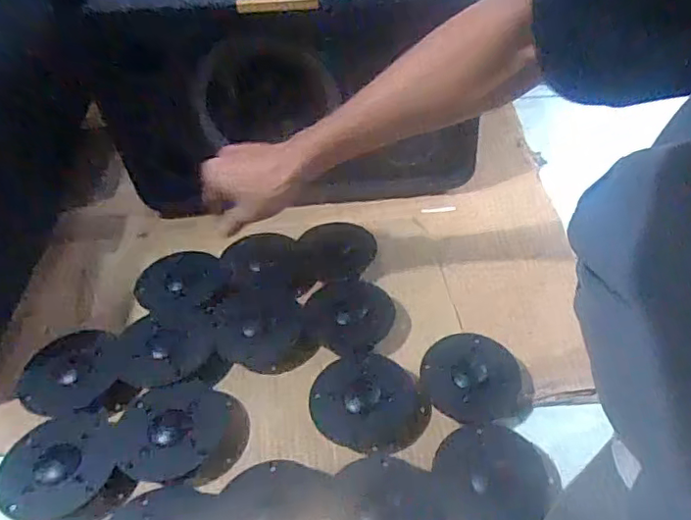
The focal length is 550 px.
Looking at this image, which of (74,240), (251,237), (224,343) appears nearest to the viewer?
(224,343)

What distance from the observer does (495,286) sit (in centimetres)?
60.8

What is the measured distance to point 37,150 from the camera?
0.681m

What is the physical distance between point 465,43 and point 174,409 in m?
0.393

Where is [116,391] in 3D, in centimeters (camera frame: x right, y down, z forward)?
(-20.3, 11.9, 52.6)

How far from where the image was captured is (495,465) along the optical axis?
0.453 metres

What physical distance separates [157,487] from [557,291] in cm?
43.0

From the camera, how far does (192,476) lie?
47.9 cm

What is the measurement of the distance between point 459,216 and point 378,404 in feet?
0.999

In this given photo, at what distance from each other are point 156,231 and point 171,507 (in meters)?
0.371

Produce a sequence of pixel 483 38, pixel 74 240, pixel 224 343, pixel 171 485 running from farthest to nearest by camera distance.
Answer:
1. pixel 74 240
2. pixel 224 343
3. pixel 171 485
4. pixel 483 38

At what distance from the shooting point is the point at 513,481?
442mm

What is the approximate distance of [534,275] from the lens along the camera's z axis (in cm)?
61.4

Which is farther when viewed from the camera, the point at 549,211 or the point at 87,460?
the point at 549,211

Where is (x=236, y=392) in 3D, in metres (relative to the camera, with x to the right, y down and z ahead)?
(-0.099, 0.125, 0.532)

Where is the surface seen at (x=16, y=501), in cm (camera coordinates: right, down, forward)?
(-25.4, 18.9, 46.5)

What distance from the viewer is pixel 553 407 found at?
491mm

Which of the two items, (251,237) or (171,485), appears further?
(251,237)

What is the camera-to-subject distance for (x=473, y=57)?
38.9 cm

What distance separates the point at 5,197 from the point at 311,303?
381 mm

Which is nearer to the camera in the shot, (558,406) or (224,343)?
(558,406)

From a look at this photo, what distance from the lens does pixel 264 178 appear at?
1.669 ft

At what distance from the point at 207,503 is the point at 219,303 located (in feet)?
0.645
